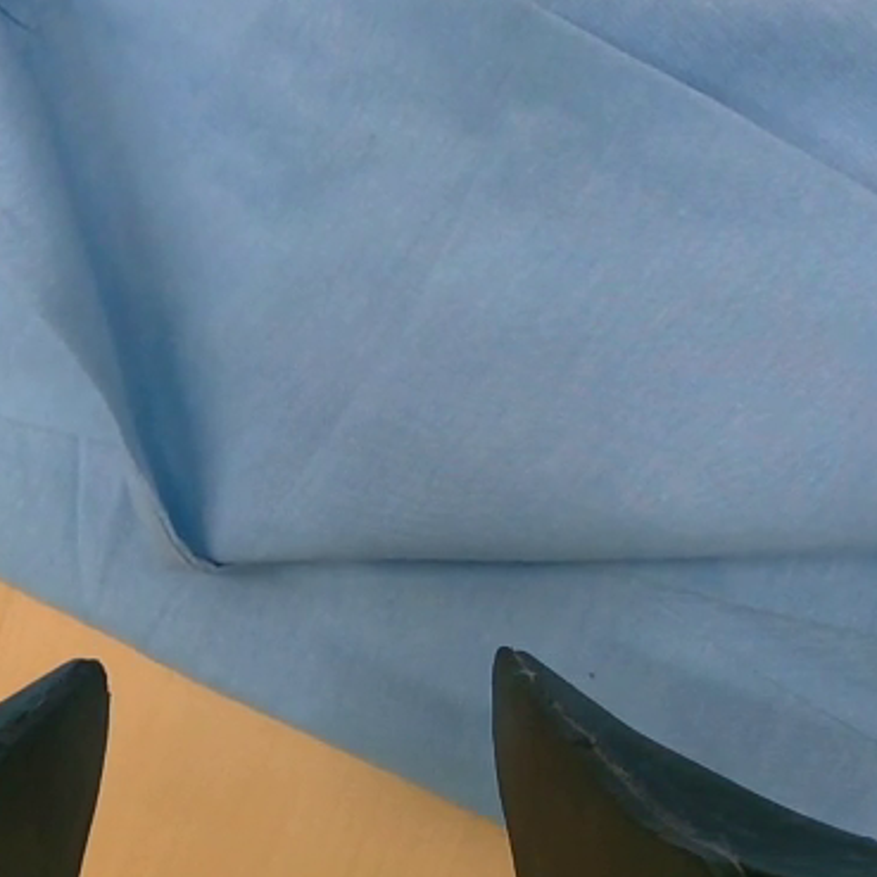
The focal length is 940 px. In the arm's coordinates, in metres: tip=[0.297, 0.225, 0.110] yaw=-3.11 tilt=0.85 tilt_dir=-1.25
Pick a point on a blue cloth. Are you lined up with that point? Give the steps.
Blue cloth: pixel (350, 336)
Where the gripper would land if lowered vertically: (413, 614)
Offset right in the image ≈ -0.011 m
Offset up in the image ≈ 0.064 m
Image right, in the arm's axes = (cos(yaw), sin(yaw)) = (cos(-3.11), sin(-3.11)) = (-1.000, -0.032)
Image up, in the arm's axes = (-sin(yaw), cos(yaw)) = (0.032, -1.000)
Move = offset right · image right + offset up · image up = -0.011 · (-1.000, -0.032) + 0.064 · (0.032, -1.000) = (0.013, -0.064) m
Goal = tip + move = (0.297, 0.225) + (0.013, -0.064) = (0.310, 0.161) m
Distance to move = √(0.013² + (-0.064)²) = 0.065 m
Lined up (within 0.02 m)? 0.065 ≥ 0.02, so no
